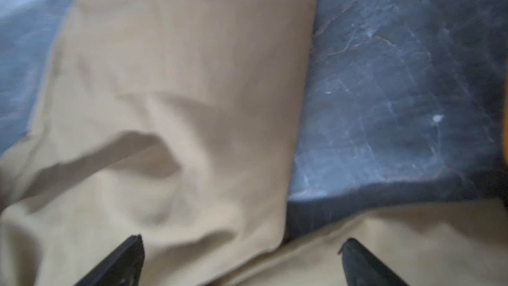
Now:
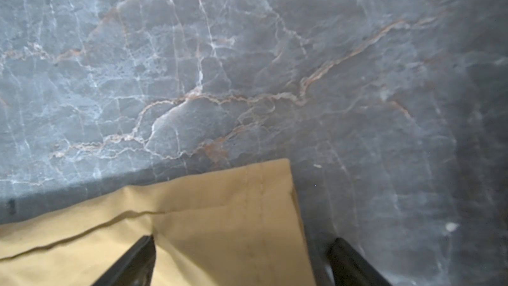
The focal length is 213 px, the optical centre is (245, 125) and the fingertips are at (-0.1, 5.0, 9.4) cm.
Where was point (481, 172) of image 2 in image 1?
[455, 72]
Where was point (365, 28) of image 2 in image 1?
out of view
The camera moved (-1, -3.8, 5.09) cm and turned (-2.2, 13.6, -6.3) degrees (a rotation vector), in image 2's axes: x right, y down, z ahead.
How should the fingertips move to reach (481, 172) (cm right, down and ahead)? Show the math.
In image 1: (455, 72)
Lens distortion: small
With the camera's turn undone = (455, 72) rotated by (2.2, -13.6, 6.3) degrees = (378, 90)
Disparity in x = 378 - 481 = -103 px
Pixels from centre = 378 - 245 = 133 px
Depth = (focal length × move right - pixels from centre × move ahead) / disparity = (213 × (-1) - 133 × 5.09) / (-103) = (-213 - 676.97) / (-103) = -889.97 / (-103) = 8.6 cm
Right of the camera = (x - centre x) × depth / focal length = (481 - 245) × 8.6 / 213 = 9.5 cm
Down from the camera = (y - centre y) × depth / focal length = (172 - 125) × 8.6 / 213 = 1.9 cm
Offset = (right, down, depth) - fingertips = (9.5, 1.9, 8.6) - (-0.1, 5.0, 9.4) = (9.6, -3.1, -0.8) cm
Would closing now pinch that exact spot? no
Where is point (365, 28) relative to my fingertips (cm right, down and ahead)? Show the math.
In image 1: out of view, so can't triangulate
Depth ≈ 8.9 cm
Right of the camera ≈ 5.1 cm
Down from the camera ≈ -3.8 cm
Offset = (right, down, depth) - fingertips = (5.1, -3.8, 8.9) - (-0.1, 5.0, 9.4) = (5.2, -8.8, -0.5) cm
Would closing now pinch that exact spot? no
